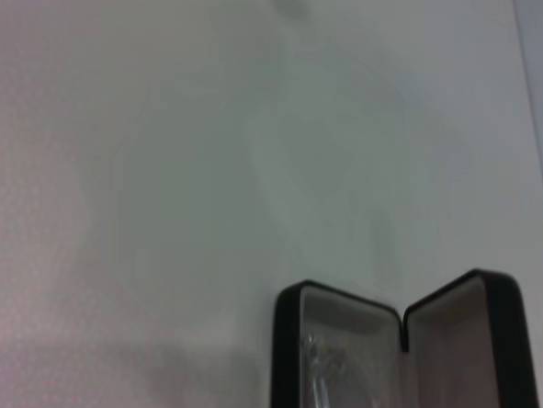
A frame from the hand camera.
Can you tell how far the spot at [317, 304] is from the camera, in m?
0.232m.
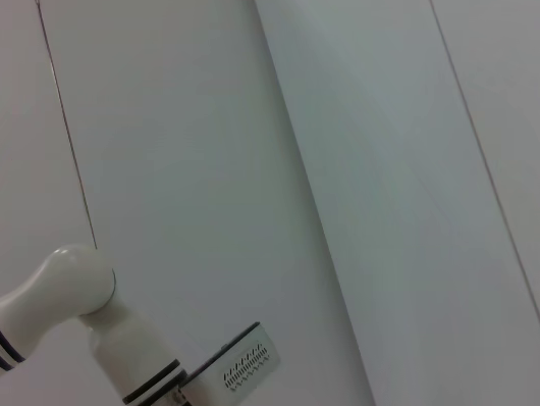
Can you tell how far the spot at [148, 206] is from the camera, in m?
1.037m.
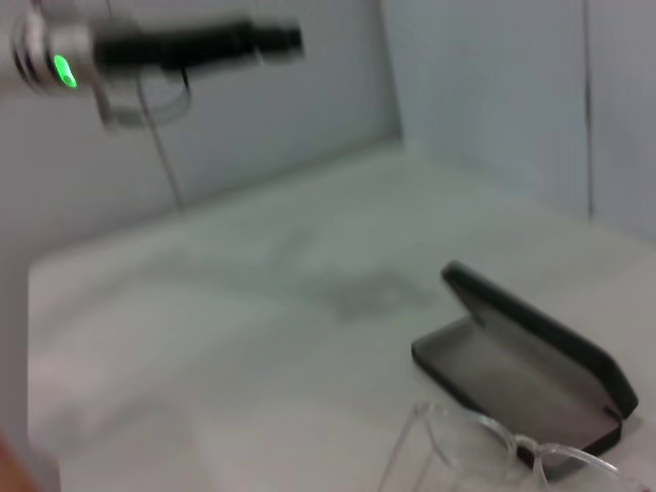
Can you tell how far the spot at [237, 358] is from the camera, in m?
0.589m.
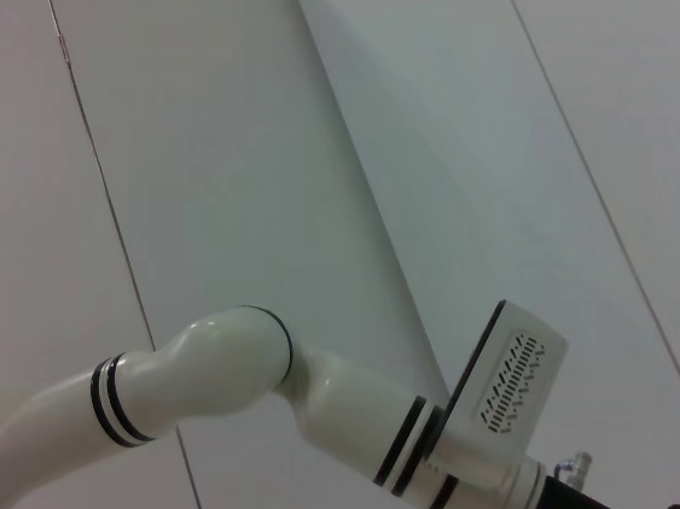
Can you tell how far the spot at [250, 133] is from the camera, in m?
1.121m.
